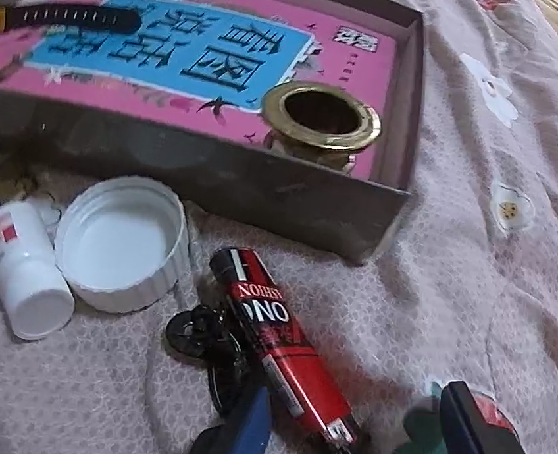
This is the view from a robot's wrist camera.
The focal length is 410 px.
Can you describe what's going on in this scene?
Several small items are spread out on a pale patterned cloth, including a red and black cylinder, a white cap and a small white container. Behind them is a shallow box with pink and blue printing and Chinese characters inside, holding a shiny flanged metal piece.
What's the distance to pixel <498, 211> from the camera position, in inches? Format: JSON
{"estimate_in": 8.0}
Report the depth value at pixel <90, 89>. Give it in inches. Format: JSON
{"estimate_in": 7.4}
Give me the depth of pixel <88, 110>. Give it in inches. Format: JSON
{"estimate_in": 5.3}
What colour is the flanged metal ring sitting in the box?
Gold or brass-coloured
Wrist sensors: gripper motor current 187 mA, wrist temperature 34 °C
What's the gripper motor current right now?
187 mA
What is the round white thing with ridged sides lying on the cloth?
A plastic screw cap
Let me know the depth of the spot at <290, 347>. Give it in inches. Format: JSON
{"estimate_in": 4.8}
